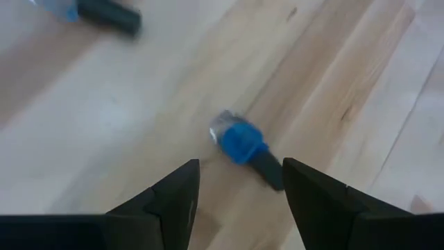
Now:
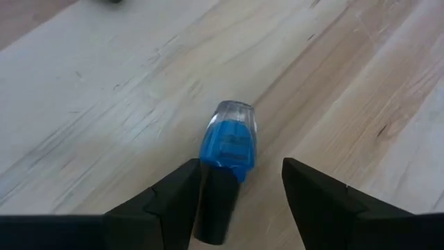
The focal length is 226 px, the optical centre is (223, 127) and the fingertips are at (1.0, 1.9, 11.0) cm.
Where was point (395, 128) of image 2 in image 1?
[354, 112]
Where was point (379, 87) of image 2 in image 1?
[340, 84]
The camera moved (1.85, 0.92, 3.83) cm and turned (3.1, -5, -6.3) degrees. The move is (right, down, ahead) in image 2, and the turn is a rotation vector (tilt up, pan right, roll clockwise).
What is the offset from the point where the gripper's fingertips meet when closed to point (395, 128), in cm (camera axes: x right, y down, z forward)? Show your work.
Same point in image 1: (354, 112)
Lens distortion: small, but there's too little parallax to triangulate reliably
Depth ≈ 13.1 cm
Right of the camera ≈ 10.2 cm
Down from the camera ≈ 0.0 cm
From the fingertips = (right, down, depth) - fingertips = (10.2, 0.0, 13.1) - (1.0, 1.9, 11.0) = (9.2, -1.9, 2.1) cm
Between the fingers? no
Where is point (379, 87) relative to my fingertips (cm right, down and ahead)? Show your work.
Same point in image 1: (340, 84)
Lens distortion: small, but there's too little parallax to triangulate reliably
Depth ≈ 13.1 cm
Right of the camera ≈ 9.2 cm
Down from the camera ≈ -2.4 cm
From the fingertips = (right, down, depth) - fingertips = (9.2, -2.4, 13.1) - (1.0, 1.9, 11.0) = (8.2, -4.3, 2.1) cm
Between the fingers? no
